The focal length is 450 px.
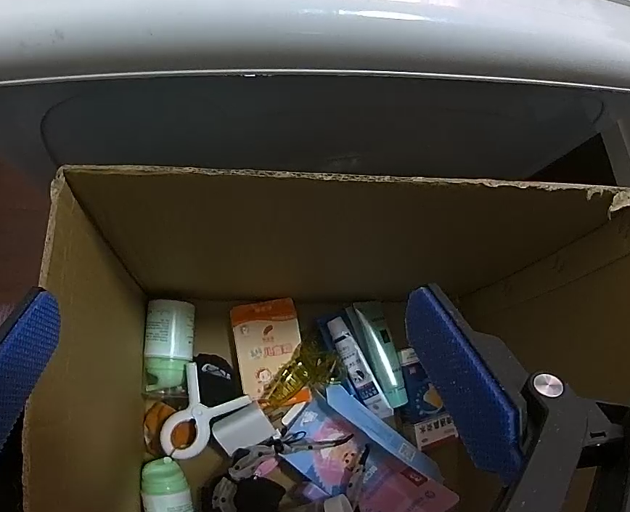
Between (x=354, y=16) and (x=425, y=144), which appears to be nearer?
(x=354, y=16)

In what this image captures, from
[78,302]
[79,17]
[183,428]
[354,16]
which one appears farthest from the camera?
[183,428]

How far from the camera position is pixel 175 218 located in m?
0.23

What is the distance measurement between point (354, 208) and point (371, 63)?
79 mm

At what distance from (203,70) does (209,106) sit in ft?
0.23

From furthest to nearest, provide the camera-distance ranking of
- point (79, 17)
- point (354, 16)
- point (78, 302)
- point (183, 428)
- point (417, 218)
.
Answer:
point (183, 428)
point (417, 218)
point (78, 302)
point (354, 16)
point (79, 17)

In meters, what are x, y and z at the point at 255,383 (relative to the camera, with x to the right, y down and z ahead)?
(-0.055, 0.130, 0.435)

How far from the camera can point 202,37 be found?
0.15 m

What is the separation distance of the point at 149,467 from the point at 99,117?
325 mm

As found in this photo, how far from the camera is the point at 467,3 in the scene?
184mm

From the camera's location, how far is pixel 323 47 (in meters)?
0.17

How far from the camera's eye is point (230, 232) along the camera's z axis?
255mm

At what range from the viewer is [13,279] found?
0.44 m

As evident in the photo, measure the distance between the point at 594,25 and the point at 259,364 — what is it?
1.329 feet

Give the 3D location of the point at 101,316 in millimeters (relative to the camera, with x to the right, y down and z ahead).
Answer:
(-129, 41, 252)

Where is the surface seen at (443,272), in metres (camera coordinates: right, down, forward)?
(0.114, 0.017, 0.384)

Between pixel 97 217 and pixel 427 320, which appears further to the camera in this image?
pixel 97 217

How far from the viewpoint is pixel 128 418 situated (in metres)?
0.33

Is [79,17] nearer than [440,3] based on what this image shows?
Yes

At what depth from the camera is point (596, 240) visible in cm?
29.7

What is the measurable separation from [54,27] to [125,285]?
0.23 meters

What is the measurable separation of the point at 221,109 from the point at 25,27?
0.12 m

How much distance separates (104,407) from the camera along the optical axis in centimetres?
25.9
